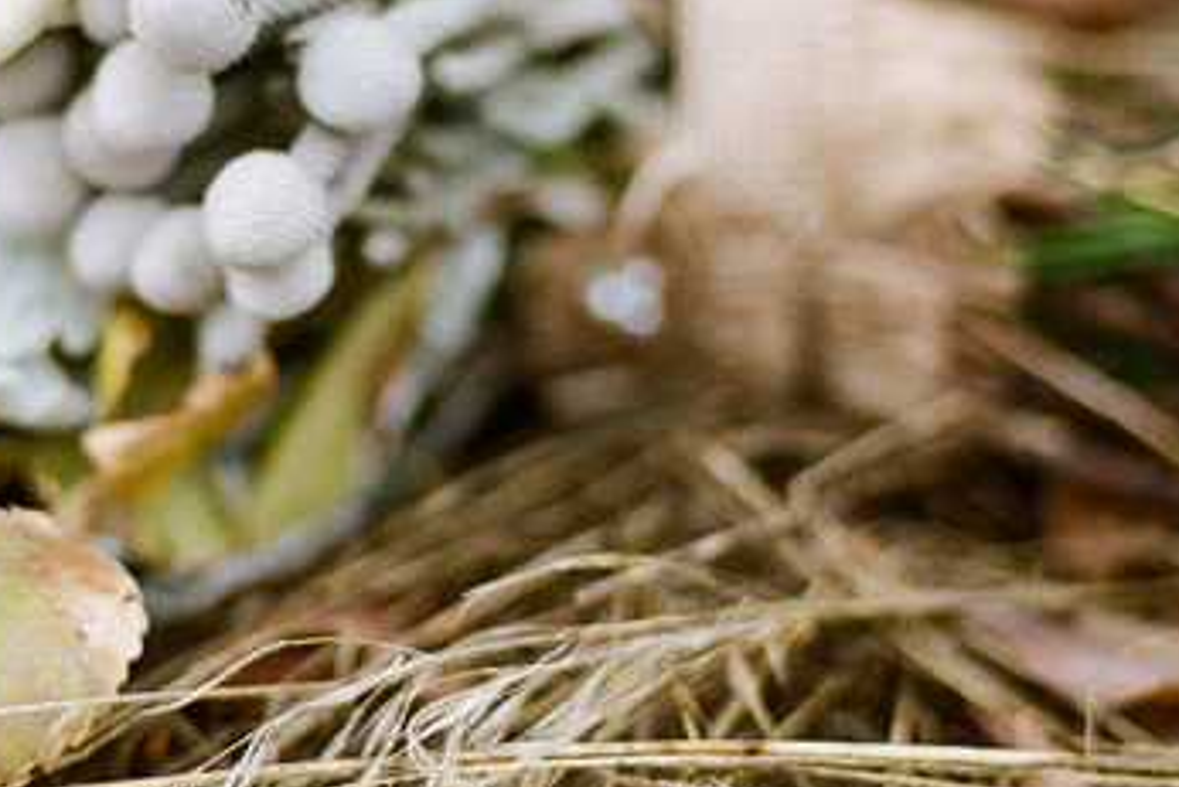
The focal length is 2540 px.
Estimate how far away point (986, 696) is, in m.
0.33
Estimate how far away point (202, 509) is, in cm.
33.7
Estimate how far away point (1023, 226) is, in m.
0.38
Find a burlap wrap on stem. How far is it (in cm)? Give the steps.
Pixel: (809, 189)
Edges: (577, 369), (969, 15)
Size in pixels = √((969 − 577)² + (369 − 15)²) = 528 px
Physical size ≈ 7.8 cm
Depth = focal length × physical size ÷ size in pixels = 2540 × 7.8 ÷ 528 = 37.5 cm
